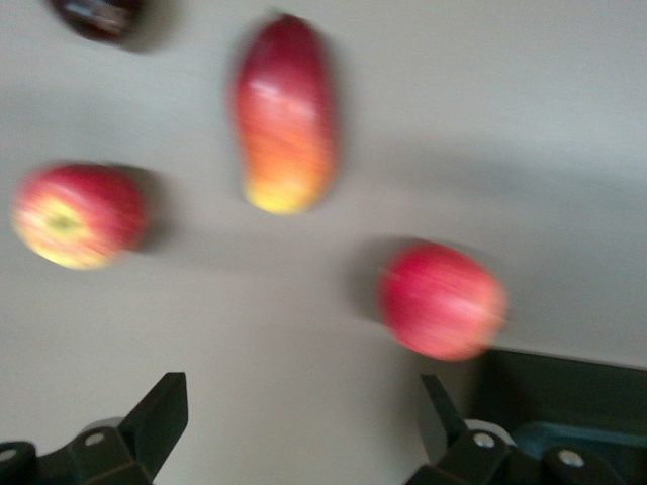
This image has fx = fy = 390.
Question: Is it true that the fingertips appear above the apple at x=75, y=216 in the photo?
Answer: no

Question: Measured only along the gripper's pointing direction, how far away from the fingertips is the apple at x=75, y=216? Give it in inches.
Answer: about 3.5 inches

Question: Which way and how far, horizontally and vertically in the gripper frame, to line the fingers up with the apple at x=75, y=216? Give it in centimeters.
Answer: left: 14.9 centimeters, up: 7.4 centimeters

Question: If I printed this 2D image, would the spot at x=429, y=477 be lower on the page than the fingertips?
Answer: yes

